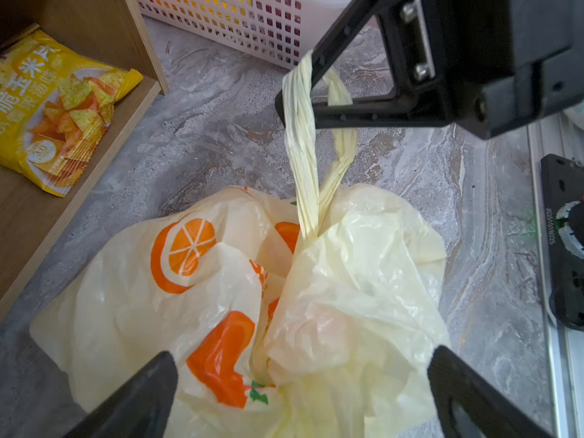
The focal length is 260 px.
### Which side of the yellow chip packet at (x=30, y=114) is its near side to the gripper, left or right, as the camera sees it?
Right

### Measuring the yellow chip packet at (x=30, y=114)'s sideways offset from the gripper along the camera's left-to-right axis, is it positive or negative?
Negative

